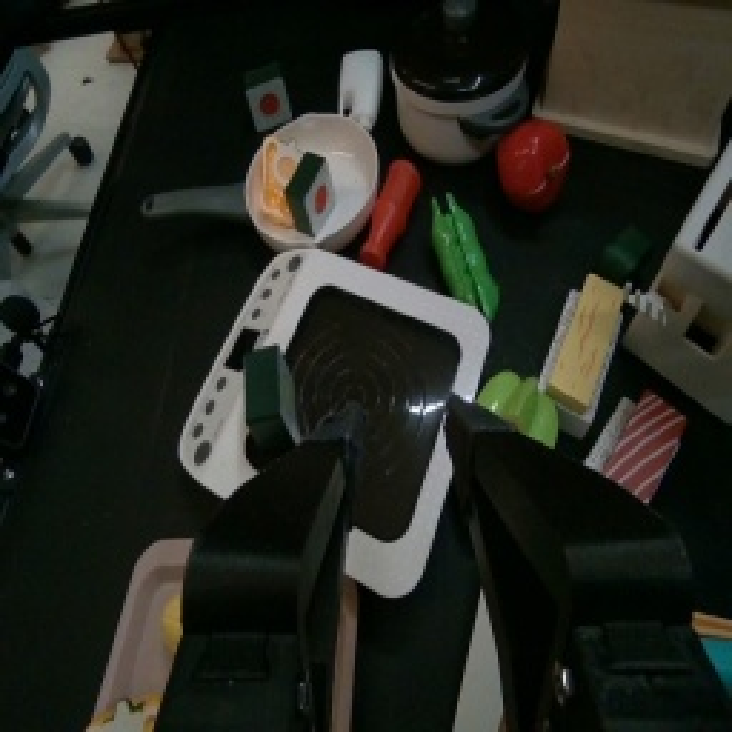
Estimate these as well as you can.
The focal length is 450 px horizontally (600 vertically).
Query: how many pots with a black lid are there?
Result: just one
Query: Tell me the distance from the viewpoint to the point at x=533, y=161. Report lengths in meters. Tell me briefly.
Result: It's 0.358m away.
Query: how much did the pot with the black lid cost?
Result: can't tell from a photo
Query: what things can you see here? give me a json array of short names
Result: ["toy cooktop", "pan", "pot with black lid", "red tomato-like toy", "red bottle-shaped toy", "green pea pod-like toy", "yellow block", "red and white striped block", "dark green blocks", "light green fruit-like toy", "pinkish tray", "toy toaster", "chair", "black gripper"]
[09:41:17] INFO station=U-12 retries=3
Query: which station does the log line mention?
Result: U-12
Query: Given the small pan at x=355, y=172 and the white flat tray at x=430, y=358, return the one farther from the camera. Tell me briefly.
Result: The small pan is farther.
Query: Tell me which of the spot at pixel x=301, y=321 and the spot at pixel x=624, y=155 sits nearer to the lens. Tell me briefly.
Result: The spot at pixel x=301, y=321 is closest.
